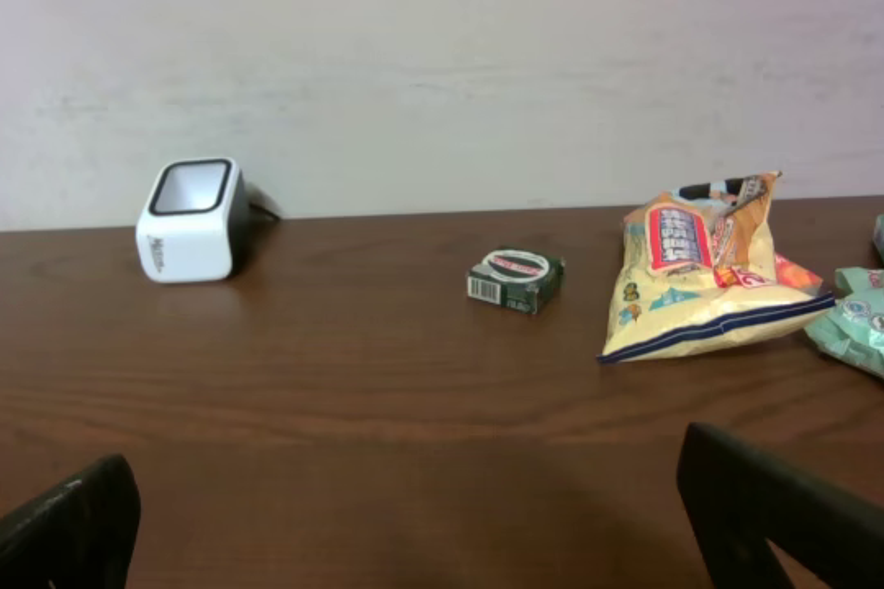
<question>Is the snack bag located at (711, 293) further left than the gripper is? Yes or no?</question>
<answer>No</answer>
<question>In a straight line, how far is the crinkled packet located at (866, 332) from the fingertips?</question>
<answer>38.1 cm</answer>
<question>Tool tip moves 48 cm along its heading. Still short of the snack bag located at (711, 293) afterwards? Yes or no?</question>
<answer>No</answer>
